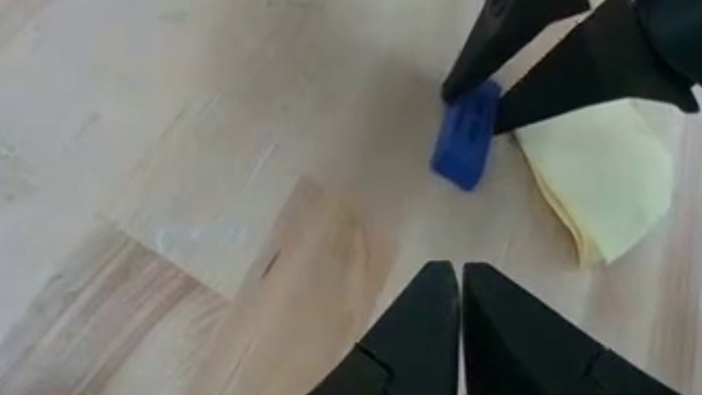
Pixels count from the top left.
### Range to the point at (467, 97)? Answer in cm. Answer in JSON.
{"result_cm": 26.9}

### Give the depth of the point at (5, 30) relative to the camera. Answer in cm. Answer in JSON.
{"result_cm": 18.3}

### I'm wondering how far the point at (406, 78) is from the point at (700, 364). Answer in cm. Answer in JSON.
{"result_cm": 19.8}

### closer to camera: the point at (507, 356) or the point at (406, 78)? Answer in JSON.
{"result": "point at (507, 356)"}

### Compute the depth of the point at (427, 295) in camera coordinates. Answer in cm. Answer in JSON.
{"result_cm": 9.1}

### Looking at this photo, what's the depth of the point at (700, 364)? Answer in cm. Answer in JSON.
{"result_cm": 31.3}

